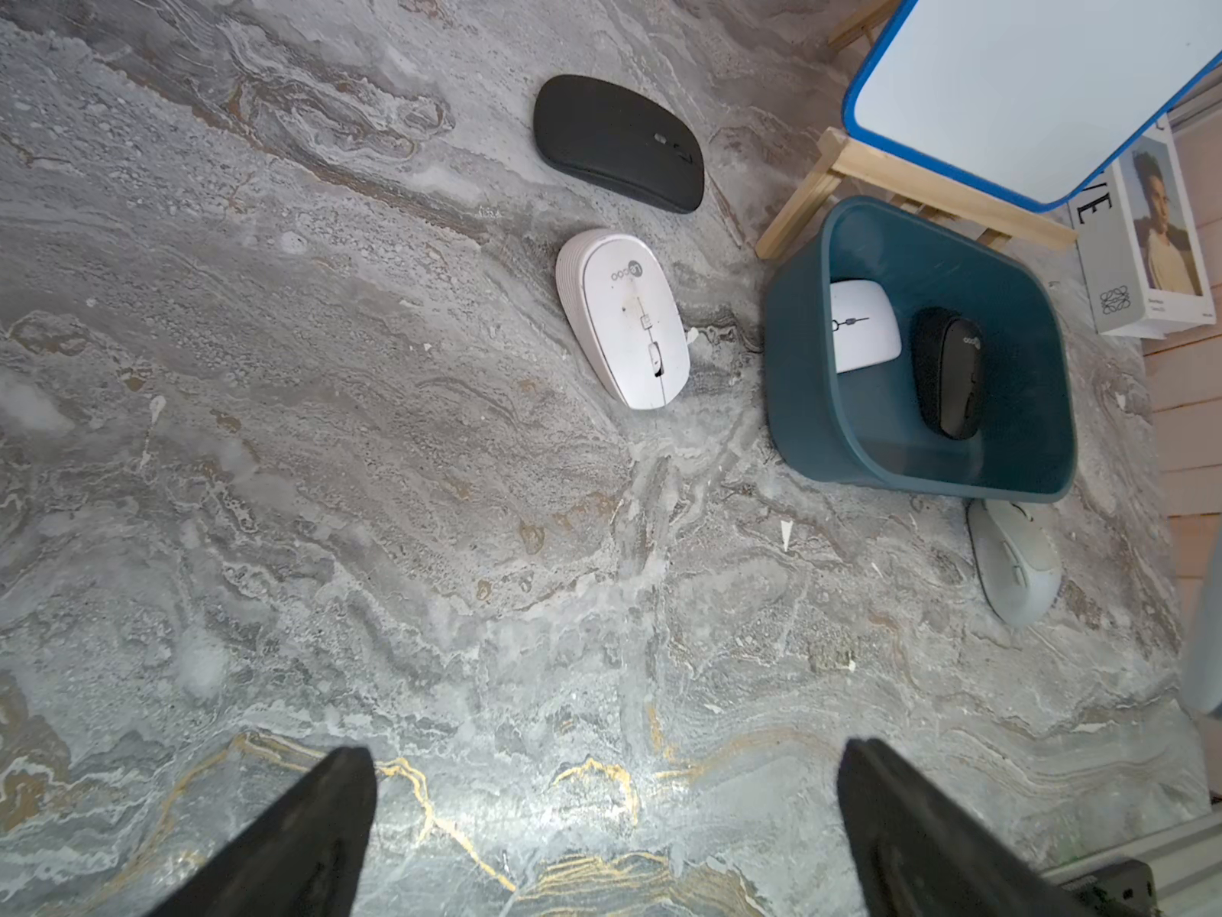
The dark mouse near (607, 135) doesn't move. Which direction in the frame, up or down, does the grey-white mouse near (1019, 568) have to travel to reach it?
up
If the robot picked up the grey-white mouse near (1019, 568), would it need to carry it left or right to reach the white mouse near (612, 284)?
left
Suppose the fingers open to 1 inch. Is the white mouse near (612, 284) too wide to slip between them?
yep
In the camera view, which way is the grey-white mouse near (1019, 568) from the dark mouse near (607, 135): left or right?
right
From the white mouse near (612, 284), is the dark mouse near (607, 135) down or up in the frame?
up
With the gripper camera view in mind, would the dark mouse near (607, 135) be wider than 1 inch?
yep
